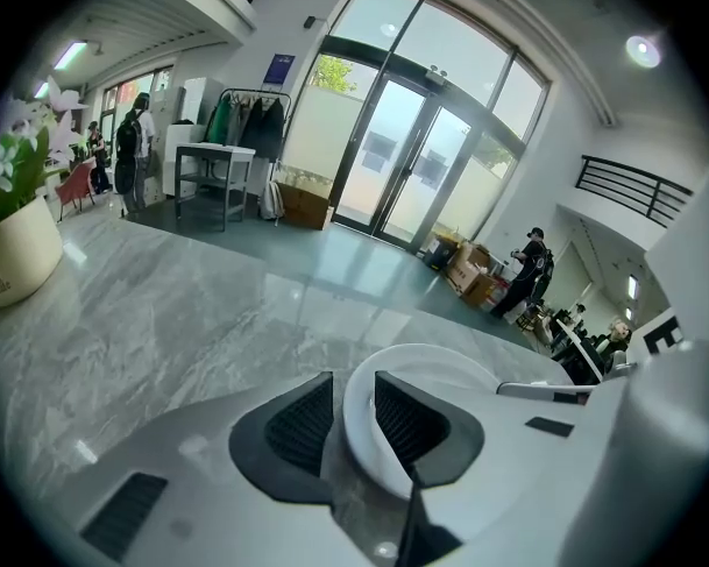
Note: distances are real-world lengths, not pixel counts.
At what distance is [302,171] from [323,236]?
3.700ft

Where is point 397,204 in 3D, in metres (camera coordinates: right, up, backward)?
(0.667, 1.231, -2.560)

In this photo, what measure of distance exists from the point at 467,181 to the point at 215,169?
3.352 m

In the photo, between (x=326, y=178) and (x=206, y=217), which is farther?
(x=326, y=178)

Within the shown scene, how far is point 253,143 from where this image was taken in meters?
1.555

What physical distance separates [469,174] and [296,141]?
2.652 metres

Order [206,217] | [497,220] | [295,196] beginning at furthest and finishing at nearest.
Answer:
1. [497,220]
2. [295,196]
3. [206,217]

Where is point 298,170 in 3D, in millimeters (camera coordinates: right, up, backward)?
(-810, 1649, -2250)

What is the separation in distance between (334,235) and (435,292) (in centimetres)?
150.8

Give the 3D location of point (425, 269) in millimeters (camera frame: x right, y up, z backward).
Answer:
(1108, 221, -2632)

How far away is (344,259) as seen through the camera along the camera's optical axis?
1.877m

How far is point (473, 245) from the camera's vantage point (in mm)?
2403

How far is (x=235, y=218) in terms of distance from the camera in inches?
66.13

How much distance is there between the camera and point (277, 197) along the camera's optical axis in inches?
75.78

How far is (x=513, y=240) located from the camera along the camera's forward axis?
2.453 m

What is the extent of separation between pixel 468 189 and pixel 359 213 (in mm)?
1845

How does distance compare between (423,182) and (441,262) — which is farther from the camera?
(441,262)

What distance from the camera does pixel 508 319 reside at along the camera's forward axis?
8.056ft

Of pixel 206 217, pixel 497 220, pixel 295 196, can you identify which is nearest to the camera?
pixel 206 217

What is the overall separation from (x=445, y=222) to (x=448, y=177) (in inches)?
29.09

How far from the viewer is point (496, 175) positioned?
219.1 centimetres

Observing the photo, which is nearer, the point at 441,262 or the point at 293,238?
the point at 293,238

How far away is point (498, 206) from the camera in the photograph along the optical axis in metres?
2.334
